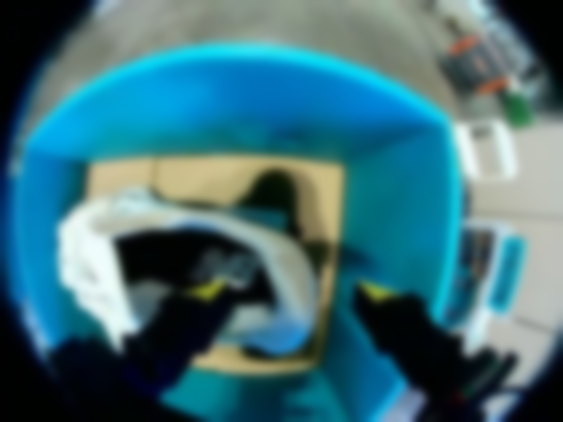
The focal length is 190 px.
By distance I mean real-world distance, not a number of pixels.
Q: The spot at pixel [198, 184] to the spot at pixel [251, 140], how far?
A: 75 millimetres
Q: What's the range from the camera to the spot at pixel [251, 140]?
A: 137 millimetres
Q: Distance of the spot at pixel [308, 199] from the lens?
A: 191 millimetres
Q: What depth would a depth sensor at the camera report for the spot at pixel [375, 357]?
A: 109 millimetres
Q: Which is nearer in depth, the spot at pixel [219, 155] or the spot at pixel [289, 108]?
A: The spot at pixel [289, 108]
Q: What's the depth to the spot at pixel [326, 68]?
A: 54 millimetres
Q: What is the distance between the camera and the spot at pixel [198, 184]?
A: 168 millimetres
